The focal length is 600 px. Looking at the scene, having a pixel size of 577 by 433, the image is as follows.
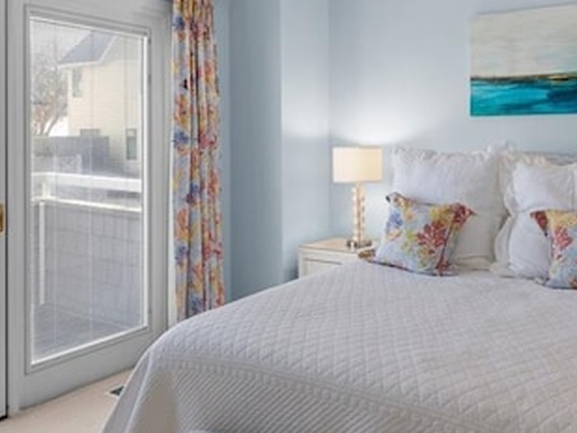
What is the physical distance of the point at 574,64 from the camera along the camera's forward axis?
10.4ft

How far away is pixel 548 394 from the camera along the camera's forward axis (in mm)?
1520

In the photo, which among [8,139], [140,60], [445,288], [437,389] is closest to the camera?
[437,389]

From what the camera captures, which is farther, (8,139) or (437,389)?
(8,139)

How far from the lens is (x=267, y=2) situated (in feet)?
12.8

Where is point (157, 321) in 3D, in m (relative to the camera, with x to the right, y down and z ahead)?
(-0.77, 0.63, 4.00)

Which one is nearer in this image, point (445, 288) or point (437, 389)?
point (437, 389)

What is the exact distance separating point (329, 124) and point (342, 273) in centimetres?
171

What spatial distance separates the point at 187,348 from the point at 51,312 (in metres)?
1.59

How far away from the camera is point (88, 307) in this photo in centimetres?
367

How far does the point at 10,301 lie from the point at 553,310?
2544 mm

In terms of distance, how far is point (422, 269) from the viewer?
9.25 ft

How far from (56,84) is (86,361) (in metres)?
1.51

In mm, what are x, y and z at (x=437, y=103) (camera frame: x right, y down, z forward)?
(967, -730, 3771)

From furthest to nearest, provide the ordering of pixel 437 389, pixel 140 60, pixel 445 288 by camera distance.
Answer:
pixel 140 60
pixel 445 288
pixel 437 389

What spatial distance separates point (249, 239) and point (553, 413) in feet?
9.60

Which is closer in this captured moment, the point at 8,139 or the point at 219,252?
the point at 8,139

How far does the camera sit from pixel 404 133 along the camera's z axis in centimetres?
395

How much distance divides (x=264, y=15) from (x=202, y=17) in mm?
415

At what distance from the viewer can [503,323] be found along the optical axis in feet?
6.75

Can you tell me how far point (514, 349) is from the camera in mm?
1812

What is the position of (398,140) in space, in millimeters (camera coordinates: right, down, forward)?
(743, -508, 3978)

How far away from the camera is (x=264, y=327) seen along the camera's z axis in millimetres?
2134
